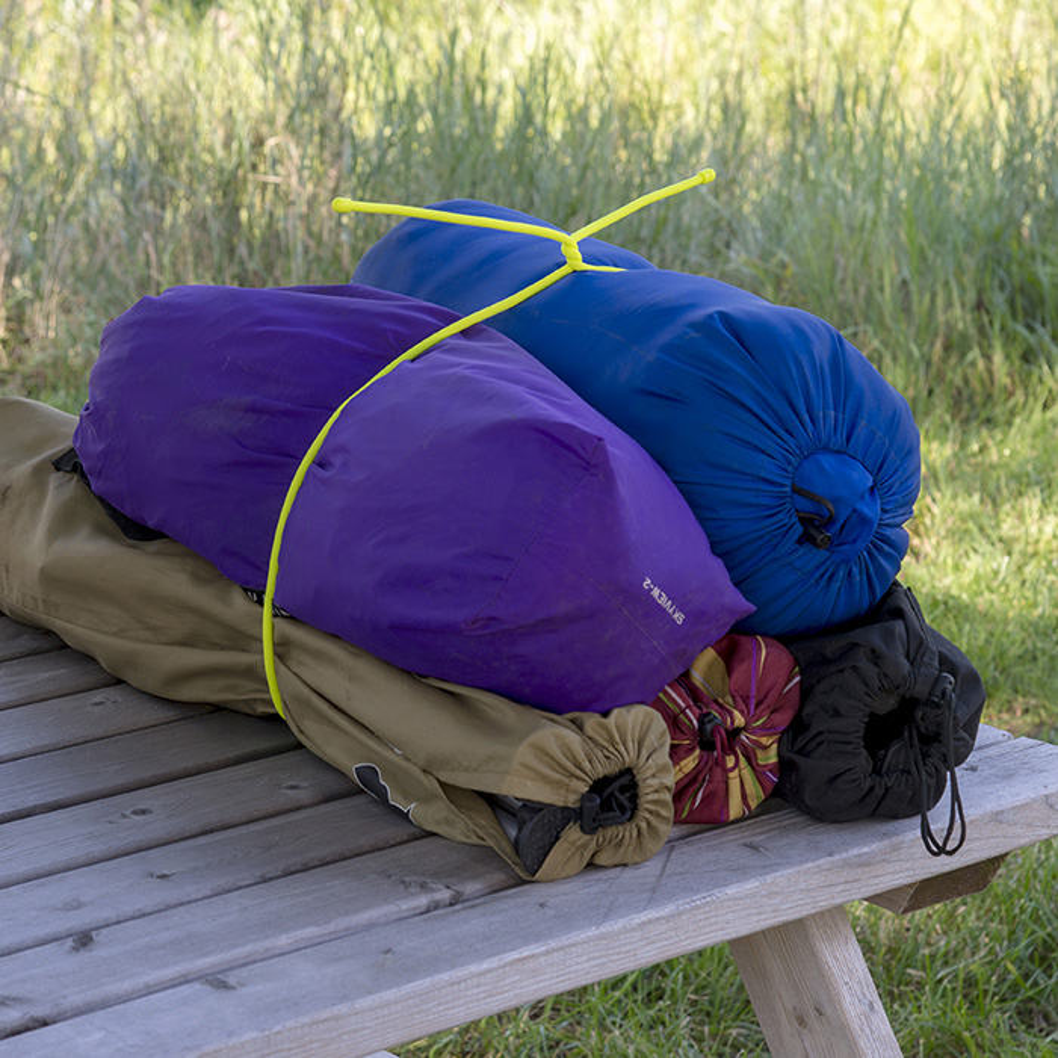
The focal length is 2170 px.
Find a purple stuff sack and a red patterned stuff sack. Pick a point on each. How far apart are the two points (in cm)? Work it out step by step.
Purple stuff sack: pixel (405, 490), depth ~ 126.4 cm
Red patterned stuff sack: pixel (729, 726), depth ~ 132.2 cm
Difference in the image plane ~ 24.1 cm
Depth difference = 132.2 - 126.4 = 5.8 cm
Total distance = sqrt(difference in the image plane**2 + depth difference**2) = sqrt(24.1**2 + 5.8**2) = 24.8 cm
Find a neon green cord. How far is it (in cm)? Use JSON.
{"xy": [439, 337], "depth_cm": 140.5}
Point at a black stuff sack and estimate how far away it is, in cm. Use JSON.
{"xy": [881, 721], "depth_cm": 136.9}
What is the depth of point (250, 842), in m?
1.32
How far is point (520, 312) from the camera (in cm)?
148.8
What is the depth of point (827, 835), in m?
1.34
